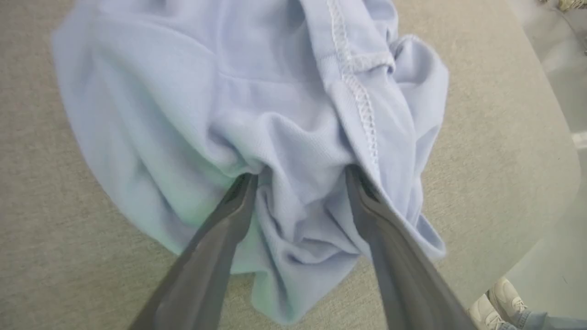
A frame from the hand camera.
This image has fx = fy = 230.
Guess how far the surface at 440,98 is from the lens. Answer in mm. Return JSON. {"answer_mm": 144}
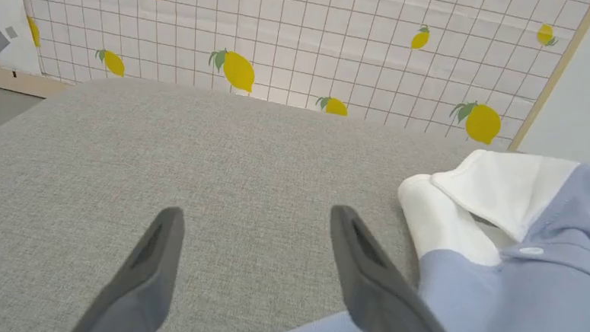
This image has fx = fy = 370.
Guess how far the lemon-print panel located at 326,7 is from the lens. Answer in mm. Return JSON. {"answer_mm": 825}
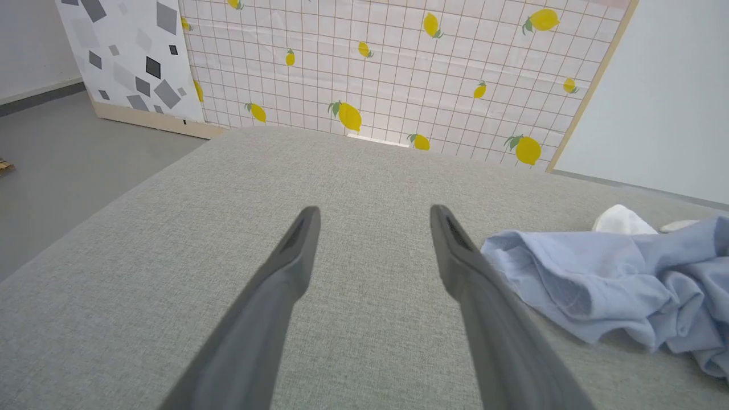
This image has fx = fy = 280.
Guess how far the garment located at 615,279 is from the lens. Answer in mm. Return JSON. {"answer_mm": 188}
